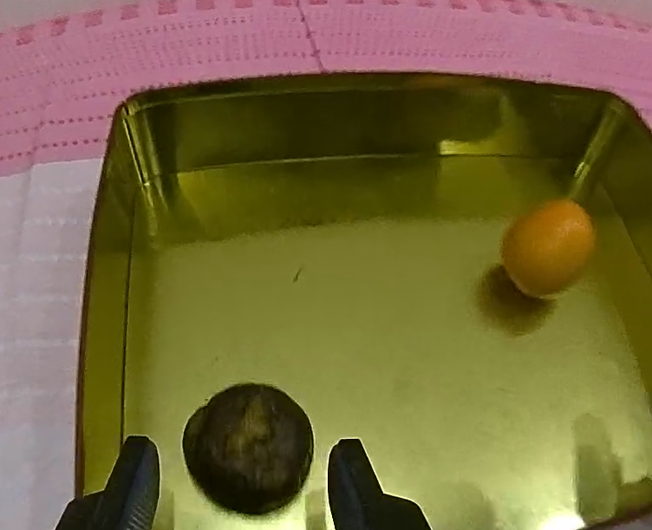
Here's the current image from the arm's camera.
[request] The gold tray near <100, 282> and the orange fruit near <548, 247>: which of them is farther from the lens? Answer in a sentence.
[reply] The orange fruit is the farther one.
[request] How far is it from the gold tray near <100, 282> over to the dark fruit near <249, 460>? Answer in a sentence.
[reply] They're about 2.7in apart.
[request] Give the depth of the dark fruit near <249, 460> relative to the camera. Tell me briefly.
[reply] Around 5.4in.
